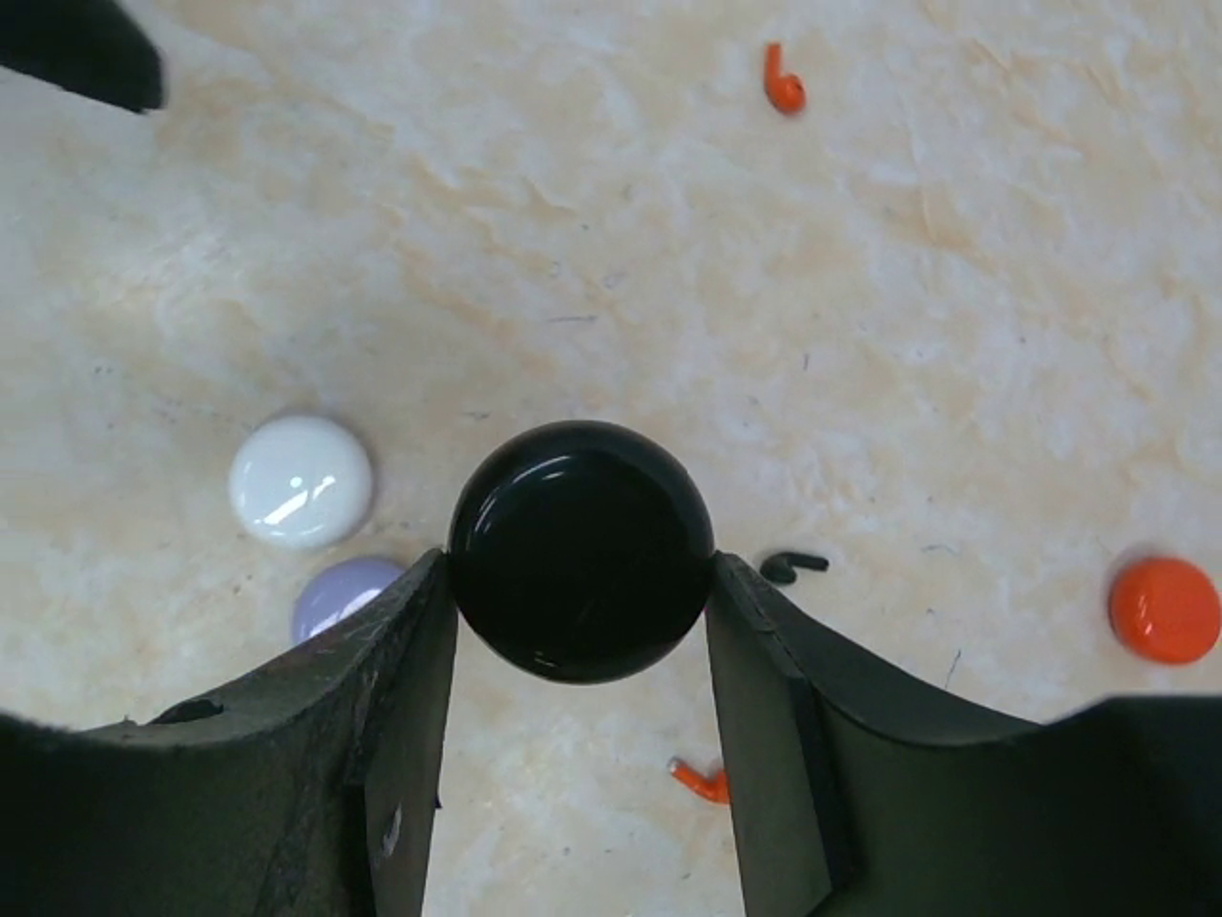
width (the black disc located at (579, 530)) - 5 cm.
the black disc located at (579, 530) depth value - 13 cm.
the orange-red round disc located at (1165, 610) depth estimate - 33 cm.
